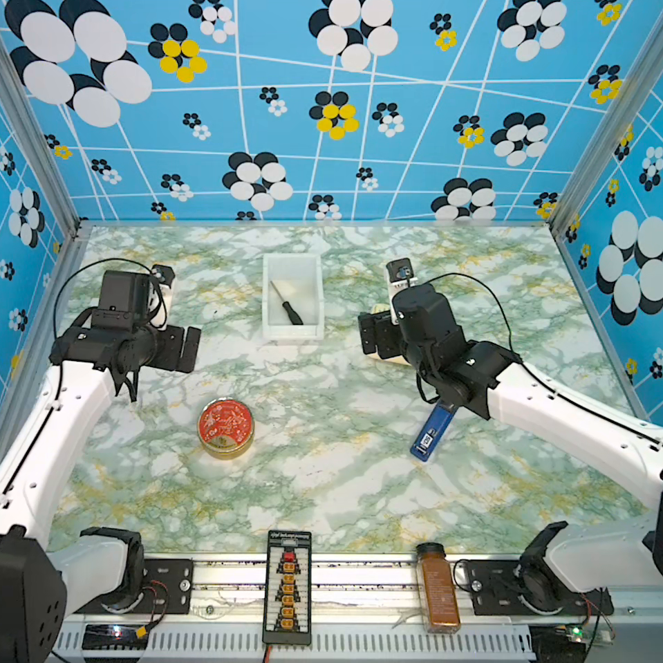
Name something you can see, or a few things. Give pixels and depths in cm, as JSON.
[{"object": "black power strip orange plugs", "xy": [287, 621], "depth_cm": 70.6}]
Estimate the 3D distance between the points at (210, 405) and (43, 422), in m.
0.434
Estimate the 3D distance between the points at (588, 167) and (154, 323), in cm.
96.8
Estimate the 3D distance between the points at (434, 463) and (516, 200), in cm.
67.4
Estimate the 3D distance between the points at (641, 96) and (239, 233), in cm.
85.6
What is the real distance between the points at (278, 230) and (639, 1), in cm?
79.6
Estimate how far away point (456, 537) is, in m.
0.798
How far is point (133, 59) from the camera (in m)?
0.958
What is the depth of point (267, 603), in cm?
72.7
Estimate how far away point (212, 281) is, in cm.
111.8
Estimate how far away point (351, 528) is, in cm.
80.4
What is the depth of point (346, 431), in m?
0.907
